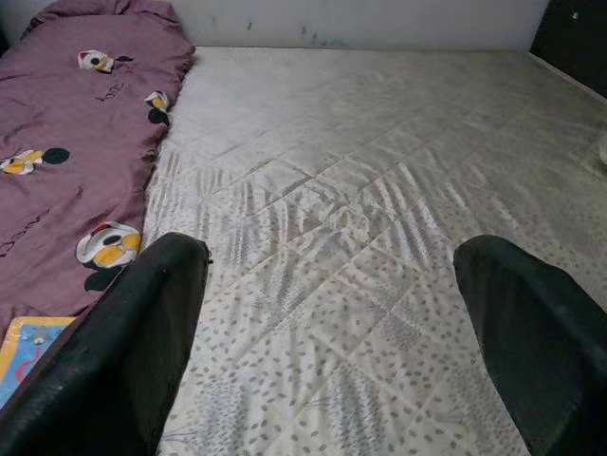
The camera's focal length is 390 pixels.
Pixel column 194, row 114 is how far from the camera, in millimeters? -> roughly 921 mm
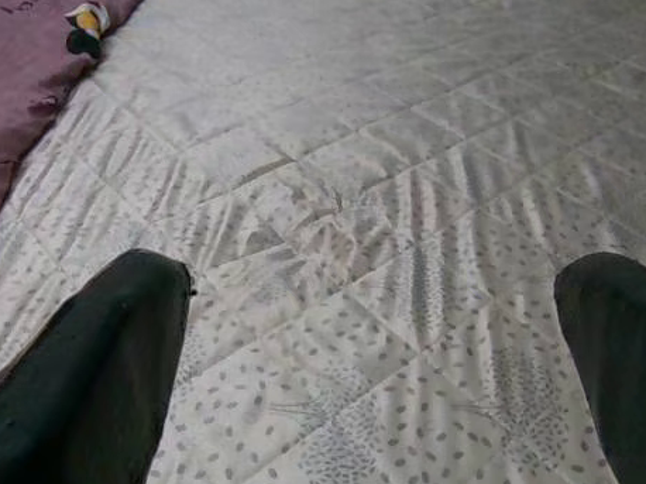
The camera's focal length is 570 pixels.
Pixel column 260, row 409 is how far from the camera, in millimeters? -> roughly 442 mm
